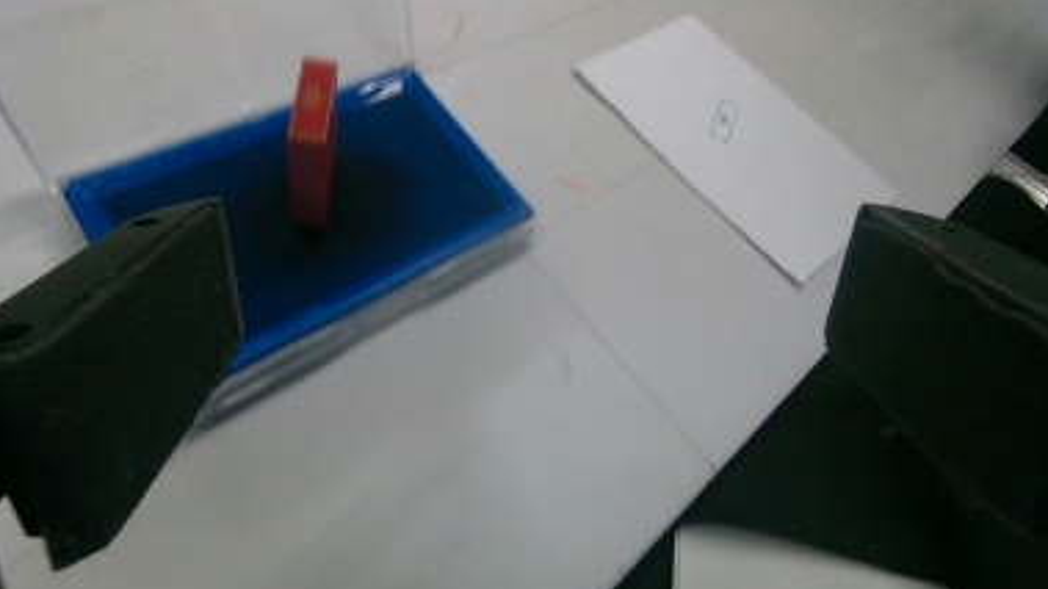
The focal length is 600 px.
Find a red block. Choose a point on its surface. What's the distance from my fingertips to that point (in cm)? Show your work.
Where the fingertips would meet: pixel (518, 250), depth ≈ 10.8 cm
Red block: pixel (313, 103), depth ≈ 17.0 cm
Forward = object depth - fingertip depth = 17.0 - 10.8 = 6.2 cm
Right of the fingertips ≈ -5.5 cm
Down from the fingertips ≈ -4.4 cm
Distance = √(forward² + right² + down²) = √(6.2² + (-5.5)² + (-4.4)²) = 9.4 cm
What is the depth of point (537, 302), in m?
0.22
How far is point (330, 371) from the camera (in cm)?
19.2
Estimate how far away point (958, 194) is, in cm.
31.5
